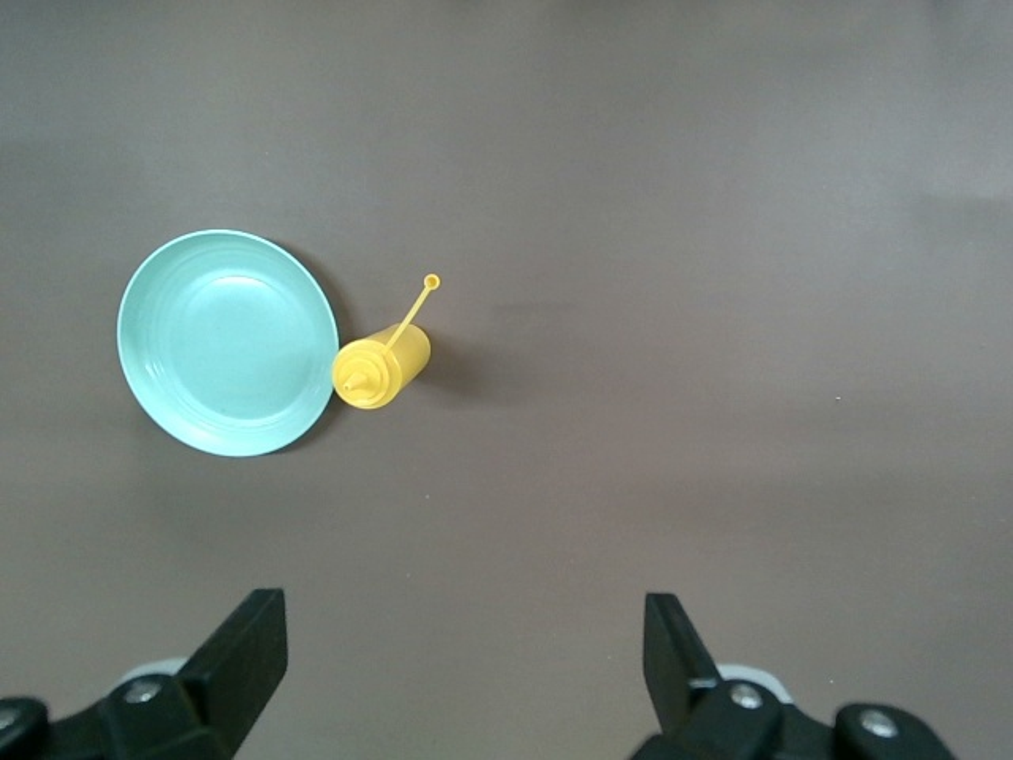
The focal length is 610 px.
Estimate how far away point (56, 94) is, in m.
0.526
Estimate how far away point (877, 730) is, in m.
0.092
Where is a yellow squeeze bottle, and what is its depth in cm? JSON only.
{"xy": [371, 371], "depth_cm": 40.1}
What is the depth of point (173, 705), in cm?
10.3
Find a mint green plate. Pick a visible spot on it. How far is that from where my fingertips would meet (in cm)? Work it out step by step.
Where the fingertips would meet: at (470, 605), depth ≈ 16.4 cm
Mint green plate: at (227, 333), depth ≈ 55.1 cm
Forward = object depth - fingertip depth = 55.1 - 16.4 = 38.7 cm
Right of the fingertips ≈ -24.5 cm
Down from the fingertips ≈ -10.4 cm
Distance = √(forward² + right² + down²) = √(38.7² + (-24.5)² + (-10.4)²) = 47.0 cm
